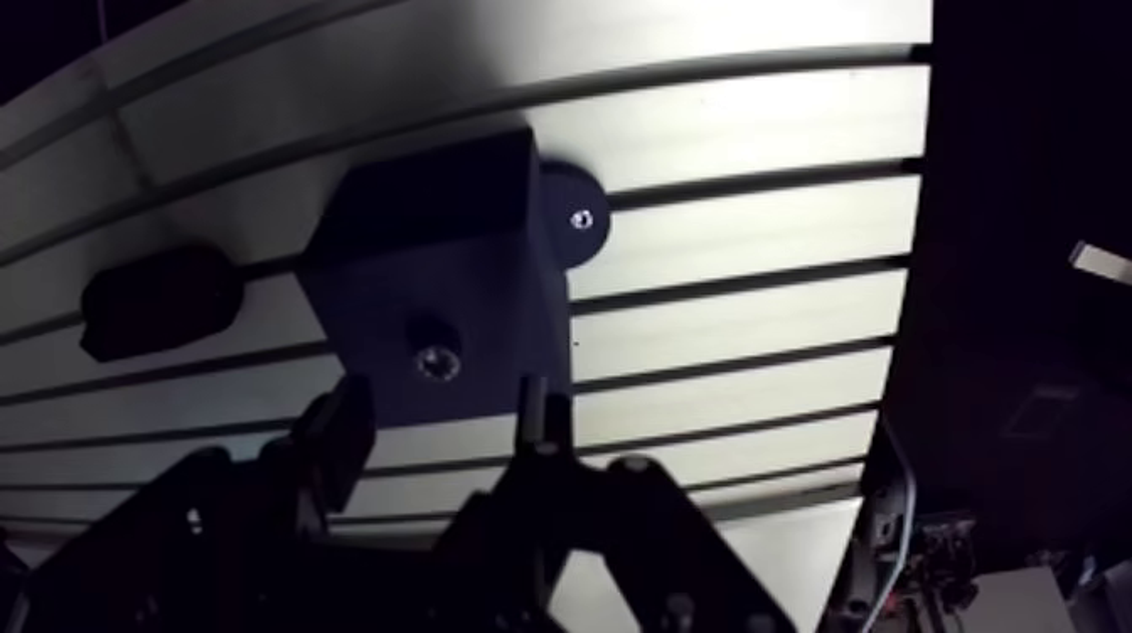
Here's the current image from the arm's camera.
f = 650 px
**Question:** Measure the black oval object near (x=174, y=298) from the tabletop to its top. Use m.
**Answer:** 0.027 metres

